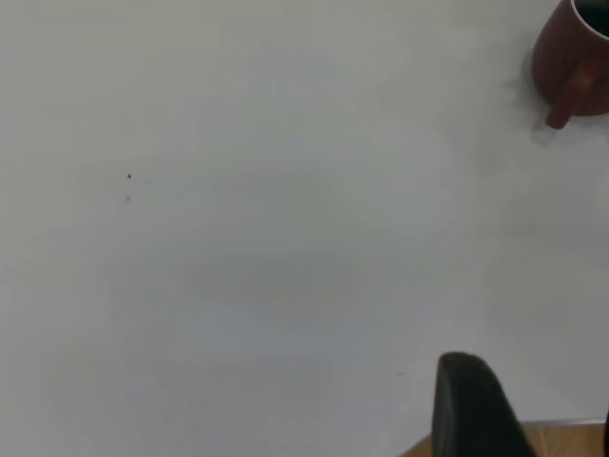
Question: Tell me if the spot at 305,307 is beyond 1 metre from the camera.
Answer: No

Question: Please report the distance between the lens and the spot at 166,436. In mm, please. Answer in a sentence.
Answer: The spot at 166,436 is at a depth of 450 millimetres.

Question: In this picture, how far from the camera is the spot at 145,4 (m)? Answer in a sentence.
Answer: The spot at 145,4 has a depth from the camera of 0.622 metres.

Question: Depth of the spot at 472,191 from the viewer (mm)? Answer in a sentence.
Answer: The z-distance from the camera to the spot at 472,191 is 540 millimetres.

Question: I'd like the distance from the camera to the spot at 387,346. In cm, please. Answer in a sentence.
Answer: The spot at 387,346 lies at roughly 48.1 centimetres from the camera.

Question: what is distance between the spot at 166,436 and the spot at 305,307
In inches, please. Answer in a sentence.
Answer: The spot at 166,436 and the spot at 305,307 sit about 5.2 inches from each other.

